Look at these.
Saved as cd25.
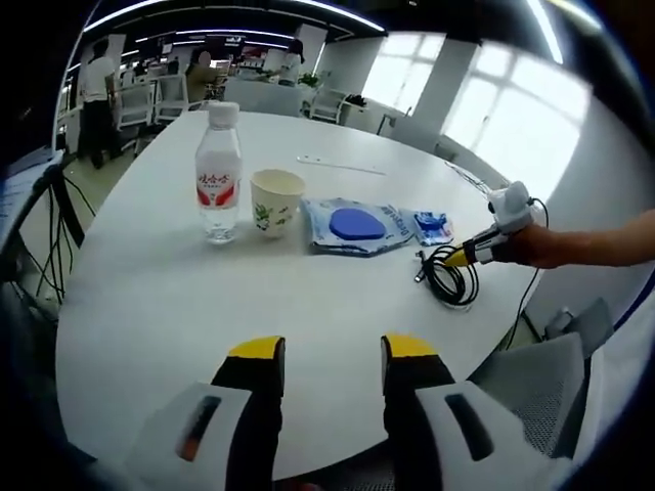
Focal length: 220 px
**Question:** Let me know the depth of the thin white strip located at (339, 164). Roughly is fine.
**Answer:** Approximately 59 centimetres

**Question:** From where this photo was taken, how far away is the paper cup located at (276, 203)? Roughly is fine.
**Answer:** Approximately 25 centimetres

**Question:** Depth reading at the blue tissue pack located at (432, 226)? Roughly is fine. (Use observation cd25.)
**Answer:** Approximately 45 centimetres

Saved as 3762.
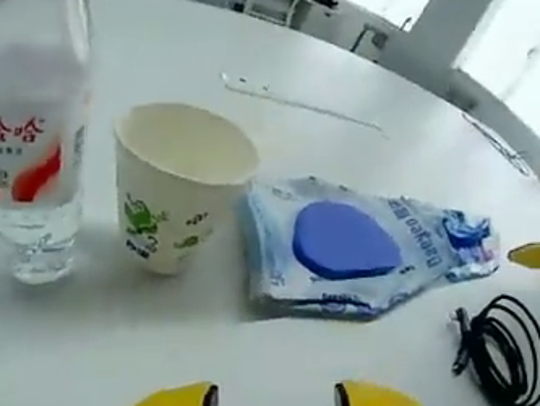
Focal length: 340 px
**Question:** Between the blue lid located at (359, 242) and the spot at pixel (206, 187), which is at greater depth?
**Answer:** The blue lid located at (359, 242)

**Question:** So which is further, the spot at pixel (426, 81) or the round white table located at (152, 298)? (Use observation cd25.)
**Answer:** The spot at pixel (426, 81)

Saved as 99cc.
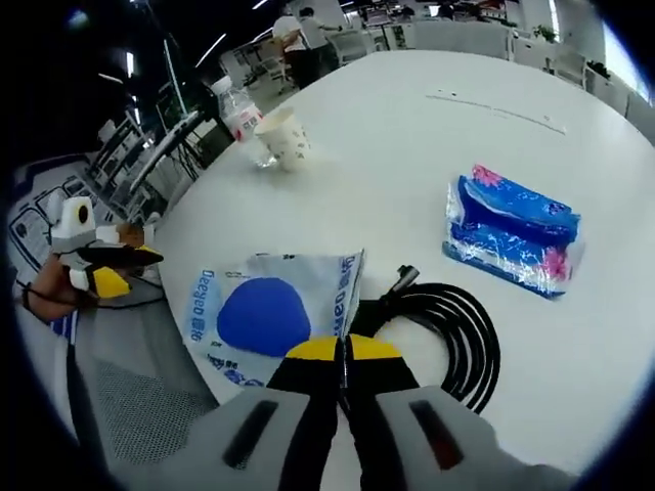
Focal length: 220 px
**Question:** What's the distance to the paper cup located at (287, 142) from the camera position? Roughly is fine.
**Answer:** Approximately 26 centimetres

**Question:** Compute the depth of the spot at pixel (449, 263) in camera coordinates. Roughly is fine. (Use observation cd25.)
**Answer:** Approximately 35 centimetres

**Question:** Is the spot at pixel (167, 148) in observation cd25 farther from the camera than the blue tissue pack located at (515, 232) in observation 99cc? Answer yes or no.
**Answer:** Yes

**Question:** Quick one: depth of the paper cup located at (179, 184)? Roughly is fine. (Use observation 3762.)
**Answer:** Approximately 14 centimetres

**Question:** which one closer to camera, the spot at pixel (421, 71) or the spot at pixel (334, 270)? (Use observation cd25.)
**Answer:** The spot at pixel (334, 270)

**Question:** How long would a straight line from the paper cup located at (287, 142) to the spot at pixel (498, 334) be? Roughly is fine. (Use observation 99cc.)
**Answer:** Approximately 31 centimetres

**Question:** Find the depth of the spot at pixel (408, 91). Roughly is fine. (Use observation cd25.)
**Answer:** Approximately 284 centimetres

